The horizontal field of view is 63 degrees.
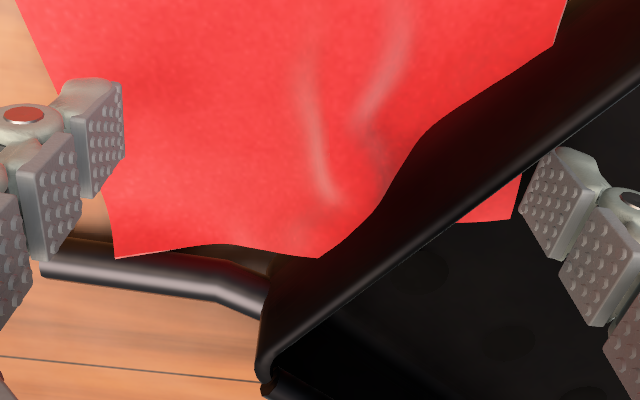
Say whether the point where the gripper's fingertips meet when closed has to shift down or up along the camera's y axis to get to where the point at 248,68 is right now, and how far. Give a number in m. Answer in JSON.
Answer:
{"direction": "up", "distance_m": 0.025}

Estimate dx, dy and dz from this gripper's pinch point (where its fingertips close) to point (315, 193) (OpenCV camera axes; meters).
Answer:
(-0.005, 0.012, 0.018)

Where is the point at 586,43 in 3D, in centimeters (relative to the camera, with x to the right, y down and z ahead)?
(6.4, -3.8, 12.6)

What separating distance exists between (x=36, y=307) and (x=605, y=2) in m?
0.226

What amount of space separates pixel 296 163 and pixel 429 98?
4.6 centimetres

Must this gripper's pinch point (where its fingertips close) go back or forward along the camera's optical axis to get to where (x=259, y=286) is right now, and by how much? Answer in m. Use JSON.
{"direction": "forward", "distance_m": 0.032}

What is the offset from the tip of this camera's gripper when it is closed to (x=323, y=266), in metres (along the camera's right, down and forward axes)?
(-0.003, 0.035, 0.011)

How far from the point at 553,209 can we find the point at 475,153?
1.08 inches

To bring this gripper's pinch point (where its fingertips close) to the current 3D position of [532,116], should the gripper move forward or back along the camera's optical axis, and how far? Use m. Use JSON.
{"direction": "back", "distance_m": 0.024}

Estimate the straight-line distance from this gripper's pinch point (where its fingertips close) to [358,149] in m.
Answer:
0.009

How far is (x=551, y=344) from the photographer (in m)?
0.221

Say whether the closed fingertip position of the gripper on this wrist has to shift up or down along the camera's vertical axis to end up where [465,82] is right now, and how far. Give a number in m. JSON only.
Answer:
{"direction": "up", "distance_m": 0.020}

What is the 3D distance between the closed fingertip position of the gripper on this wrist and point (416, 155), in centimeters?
2.6

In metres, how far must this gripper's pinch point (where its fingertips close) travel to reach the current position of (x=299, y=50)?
0.031

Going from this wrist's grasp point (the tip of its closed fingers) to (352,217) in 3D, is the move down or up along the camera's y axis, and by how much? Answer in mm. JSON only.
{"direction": "down", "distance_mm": 20}

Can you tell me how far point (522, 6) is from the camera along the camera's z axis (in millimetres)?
141

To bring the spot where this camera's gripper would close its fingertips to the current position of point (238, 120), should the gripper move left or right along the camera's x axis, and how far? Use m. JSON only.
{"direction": "left", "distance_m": 0.030}

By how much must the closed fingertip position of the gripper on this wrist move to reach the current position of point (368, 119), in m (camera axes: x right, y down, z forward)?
(0.010, -0.010, 0.008)

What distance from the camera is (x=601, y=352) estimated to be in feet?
0.733

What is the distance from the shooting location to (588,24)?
13.0cm
